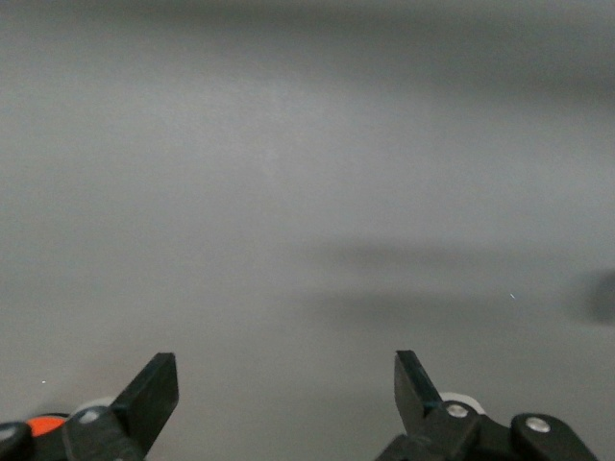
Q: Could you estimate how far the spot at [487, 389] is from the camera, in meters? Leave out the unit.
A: 0.550
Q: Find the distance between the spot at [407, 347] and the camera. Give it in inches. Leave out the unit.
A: 21.4
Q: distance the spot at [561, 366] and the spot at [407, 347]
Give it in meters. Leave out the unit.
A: 0.225
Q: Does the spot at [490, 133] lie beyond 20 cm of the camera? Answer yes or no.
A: yes
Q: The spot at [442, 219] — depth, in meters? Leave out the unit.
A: 0.510
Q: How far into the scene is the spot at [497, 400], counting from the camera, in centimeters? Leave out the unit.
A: 55.2
